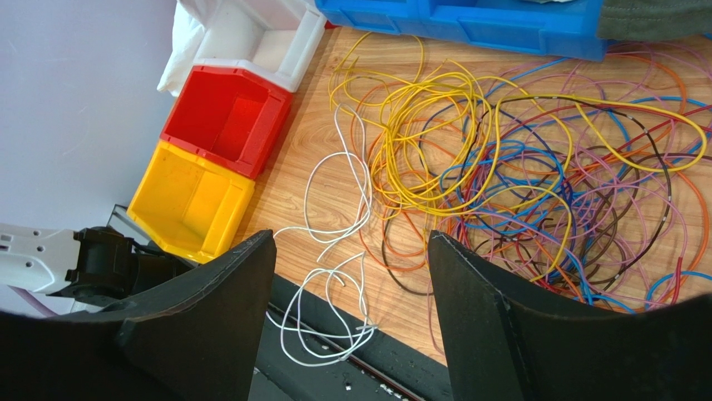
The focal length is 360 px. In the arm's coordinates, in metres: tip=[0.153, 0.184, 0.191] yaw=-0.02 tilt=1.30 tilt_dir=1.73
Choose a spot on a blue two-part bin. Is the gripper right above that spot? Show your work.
Blue two-part bin: pixel (515, 25)
Going straight down, the gripper lands at: (477, 286)
Error right in the picture: about 0.070 m
Error up in the picture: about 0.186 m
Picture right, in the arm's axes = (cos(yaw), sin(yaw)) = (cos(-0.02), sin(-0.02)) = (1.000, -0.020)
Picture up, in the arm's axes = (-sin(yaw), cos(yaw)) = (0.020, 1.000)
Move = error right * picture right + error up * picture up = 0.070 * (1.000, -0.020) + 0.186 * (0.020, 1.000) = (0.074, 0.185) m
New position = tip + move = (0.153, 0.184) + (0.074, 0.185) = (0.227, 0.369) m
Distance to move = sqrt(0.074^2 + 0.185^2) = 0.199 m
Lined up (within 0.02 m)? 0.199 >= 0.02, so no
